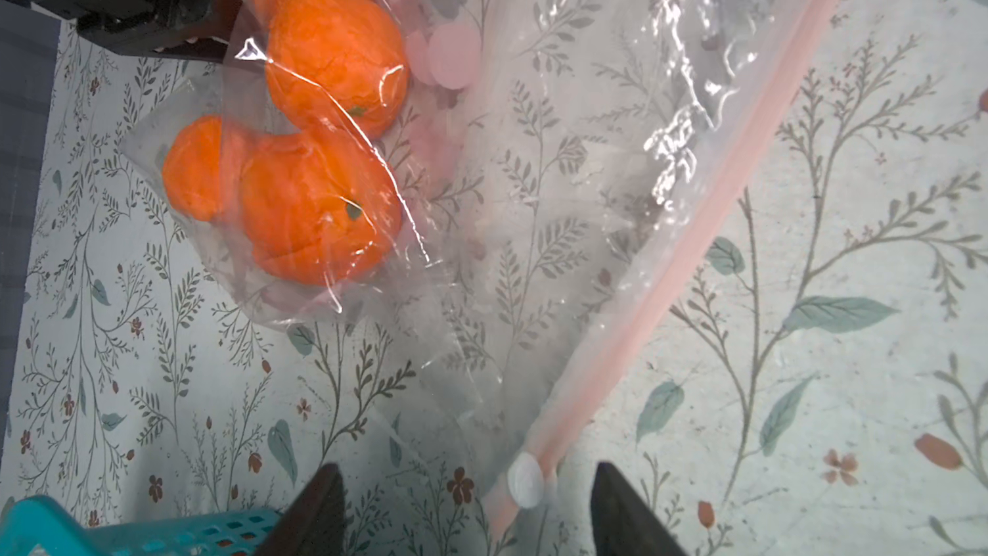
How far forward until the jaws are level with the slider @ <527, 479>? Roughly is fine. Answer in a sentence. For the fingertips to be even with the slider @ <527, 479>, the arm must advance 6 cm.
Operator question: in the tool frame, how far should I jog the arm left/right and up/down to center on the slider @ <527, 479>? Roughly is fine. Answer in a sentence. To center the slider @ <527, 479> on the tool axis, the gripper moves 3 cm right and 9 cm down.
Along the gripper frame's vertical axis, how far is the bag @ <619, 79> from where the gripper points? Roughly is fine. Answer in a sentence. For the arm to point straight at the bag @ <619, 79>, its up/down shift in the gripper's own frame is 6 cm up.
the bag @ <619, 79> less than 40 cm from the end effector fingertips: Yep.
